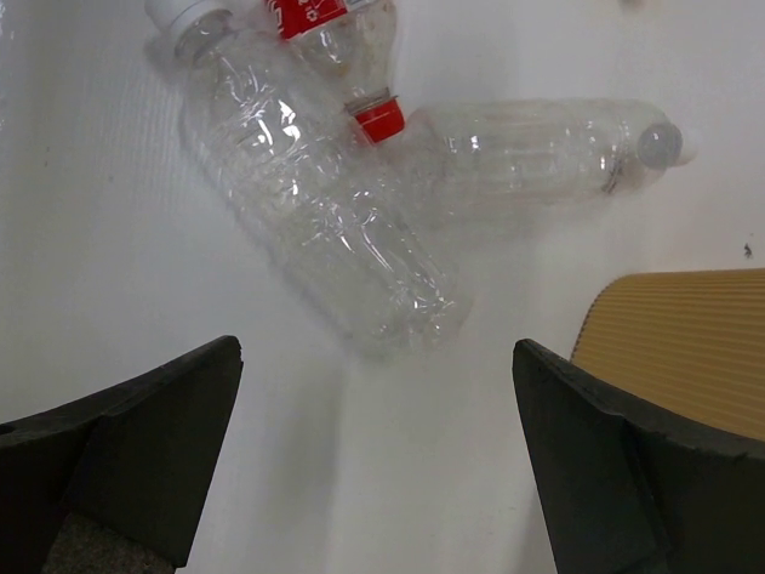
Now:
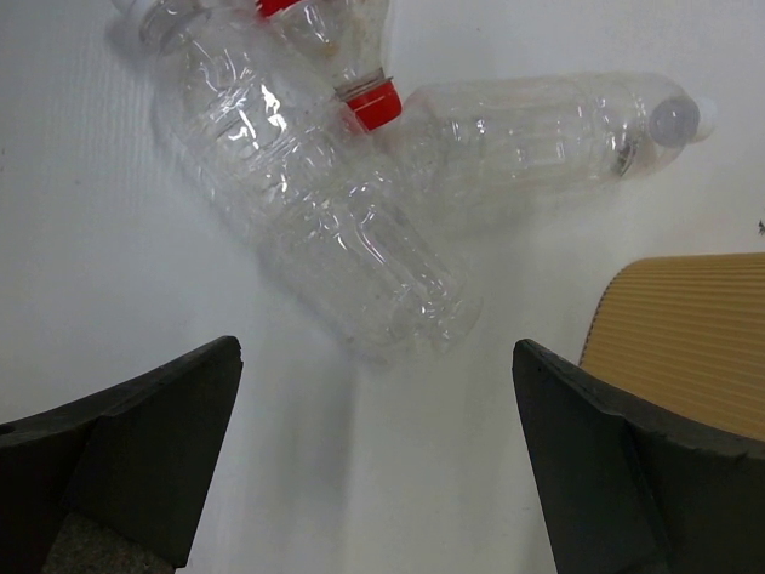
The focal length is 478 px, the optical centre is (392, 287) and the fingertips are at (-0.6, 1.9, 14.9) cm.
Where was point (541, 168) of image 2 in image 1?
[532, 181]
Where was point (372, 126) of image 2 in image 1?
[377, 139]
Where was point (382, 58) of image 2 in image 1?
[389, 79]
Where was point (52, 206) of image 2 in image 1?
[87, 200]
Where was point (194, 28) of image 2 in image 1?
[223, 47]
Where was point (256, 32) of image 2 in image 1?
[277, 51]
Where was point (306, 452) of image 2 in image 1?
[303, 442]
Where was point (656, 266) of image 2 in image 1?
[642, 279]
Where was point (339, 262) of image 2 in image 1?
[342, 260]
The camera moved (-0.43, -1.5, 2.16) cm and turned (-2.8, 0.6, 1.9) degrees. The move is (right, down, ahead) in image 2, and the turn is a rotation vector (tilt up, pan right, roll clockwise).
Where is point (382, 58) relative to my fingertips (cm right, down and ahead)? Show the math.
In image 1: (389, 79)
Lens distortion: small
With the camera's turn undone = (389, 79) rotated by (2.8, -0.6, -1.9) degrees = (376, 51)
Shift in y = 51 − 58 = -7 px, too small to triangulate
Estimated depth ≈ 25.9 cm
Right of the camera = (x − centre x) × depth / focal length = (382 − 392) × 25.9 / 478 = -0.5 cm
Down from the camera = (y − centre y) × depth / focal length = (58 − 287) × 25.9 / 478 = -12.4 cm
From the fingertips = (right, down, depth) − fingertips = (-0.5, -12.4, 25.9) − (-0.6, 1.9, 14.9) = (0.1, -14.3, 11.0) cm
If I closed now, would that point be between the fingertips? no
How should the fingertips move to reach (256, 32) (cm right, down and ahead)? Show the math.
In image 1: (277, 51)
Lens distortion: small
With the camera's turn undone = (277, 51) rotated by (2.8, -0.6, -1.9) degrees = (260, 25)
Shift in y = 25 − 32 = -7 px, too small to triangulate
Estimated depth ≈ 22.6 cm
Right of the camera ≈ -6.5 cm
Down from the camera ≈ -12.2 cm
From the fingertips = (right, down, depth) − fingertips = (-6.5, -12.2, 22.6) − (-0.6, 1.9, 14.9) = (-5.9, -14.1, 7.7) cm
If I closed now, would that point be between the fingertips? no
